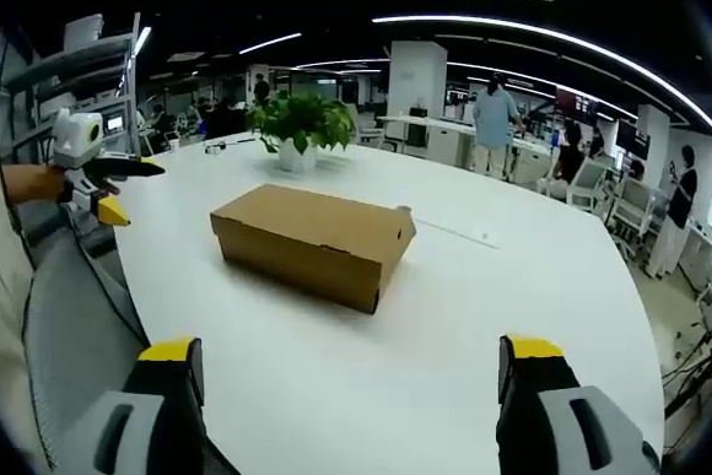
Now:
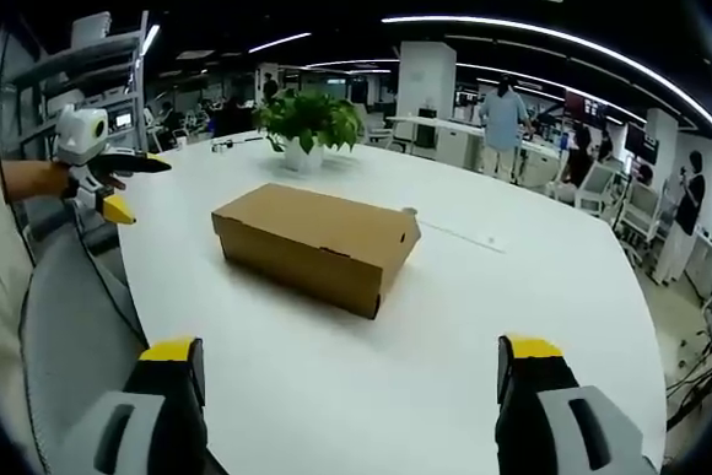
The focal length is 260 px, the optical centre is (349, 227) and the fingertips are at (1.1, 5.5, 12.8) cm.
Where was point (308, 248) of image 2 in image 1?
[309, 246]
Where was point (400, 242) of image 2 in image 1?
[397, 239]
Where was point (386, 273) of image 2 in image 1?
[385, 269]
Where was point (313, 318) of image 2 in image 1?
[314, 315]
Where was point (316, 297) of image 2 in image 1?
[316, 294]
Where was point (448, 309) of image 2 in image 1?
[445, 304]
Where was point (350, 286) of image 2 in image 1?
[350, 283]
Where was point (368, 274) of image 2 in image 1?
[368, 270]
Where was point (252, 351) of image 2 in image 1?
[254, 349]
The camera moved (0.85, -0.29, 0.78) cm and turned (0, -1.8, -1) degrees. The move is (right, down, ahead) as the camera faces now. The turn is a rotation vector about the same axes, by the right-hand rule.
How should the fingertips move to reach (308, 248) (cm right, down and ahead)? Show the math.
In image 1: (309, 246)
Lens distortion: small
Corrected for the turn = (309, 246) rotated by (0, 1.8, 1) degrees = (317, 245)
Shift in x = 317 - 308 = 9 px, too small to triangulate
Depth ~ 31.9 cm
Right of the camera = (x - centre x) * depth / focal length = (308 - 349) * 31.9 / 260 = -5.0 cm
Down from the camera = (y - centre y) * depth / focal length = (248 - 227) * 31.9 / 260 = 2.6 cm
Offset = (right, down, depth) - fingertips = (-5.0, 2.6, 31.9) - (1.1, 5.5, 12.8) = (-6.1, -2.9, 19.1) cm
Is that point where the fingertips would close? no
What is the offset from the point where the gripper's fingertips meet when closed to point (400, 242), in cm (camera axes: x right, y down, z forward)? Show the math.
In image 1: (397, 239)
Lens distortion: small
Corrected for the turn = (397, 239) rotated by (0, 1.8, 1) degrees = (405, 240)
Shift in x = 405 - 400 = 5 px, too small to triangulate
Depth ~ 33.2 cm
Right of the camera = (x - centre x) * depth / focal length = (400 - 349) * 33.2 / 260 = 6.5 cm
Down from the camera = (y - centre y) * depth / focal length = (242 - 227) * 33.2 / 260 = 1.9 cm
Offset = (right, down, depth) - fingertips = (6.5, 1.9, 33.2) - (1.1, 5.5, 12.8) = (5.4, -3.6, 20.4) cm
Is that point where the fingertips would close? no
